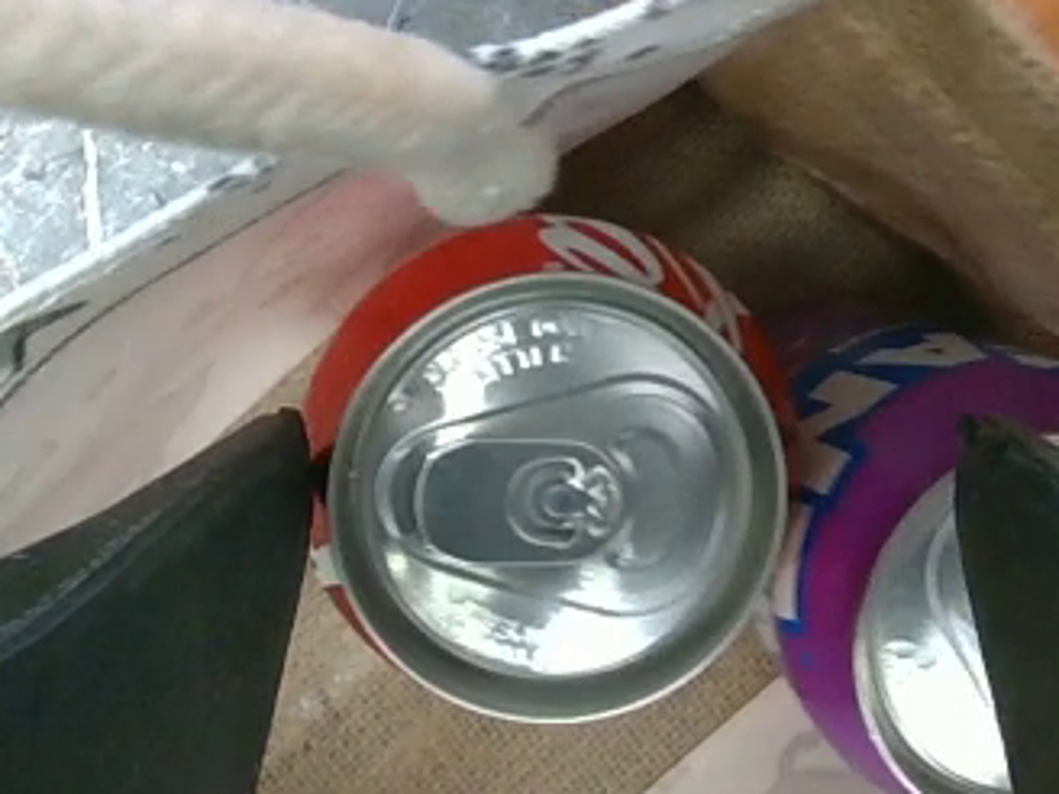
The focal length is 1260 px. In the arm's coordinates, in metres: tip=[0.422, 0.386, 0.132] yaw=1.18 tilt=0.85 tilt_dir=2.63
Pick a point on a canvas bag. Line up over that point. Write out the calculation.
Canvas bag: at (908, 91)
Going straight down, the gripper lands at: (630, 456)
Gap right in the image ≈ 0.025 m
Gap up in the image ≈ 0.041 m
Image right, in the arm's axes = (cos(yaw), sin(yaw)) = (cos(1.18), sin(1.18)) = (0.381, 0.925)
Image up, in the arm's axes = (-sin(yaw), cos(yaw)) = (-0.925, 0.381)
Move = gap right · image right + gap up · image up = 0.025 · (0.381, 0.925) + 0.041 · (-0.925, 0.381) = (-0.028, 0.039) m
Target = tip + move = (0.422, 0.386) + (-0.028, 0.039) = (0.394, 0.425) m
Length of the move = √((-0.028)² + 0.039²) = 0.048 m
Lined up before moving (within 0.02 m)? 0.048 ≥ 0.02, so no
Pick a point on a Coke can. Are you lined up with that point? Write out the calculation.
Coke can: at (550, 408)
Going straight down, the gripper lands at: (630, 456)
Gap right in the image ≈ -0.010 m
Gap up in the image ≈ 0.006 m
Image right, in the arm's axes = (cos(yaw), sin(yaw)) = (cos(1.18), sin(1.18)) = (0.381, 0.925)
Image up, in the arm's axes = (-sin(yaw), cos(yaw)) = (-0.925, 0.381)
Move = gap right · image right + gap up · image up = -0.010 · (0.381, 0.925) + 0.006 · (-0.925, 0.381) = (-0.009, -0.007) m
Target = tip + move = (0.422, 0.386) + (-0.009, -0.007) = (0.413, 0.379) m
Length of the move = √((-0.009)² + (-0.007)²) = 0.011 m
Lined up (within 0.02 m)? 0.011 < 0.02, so yes
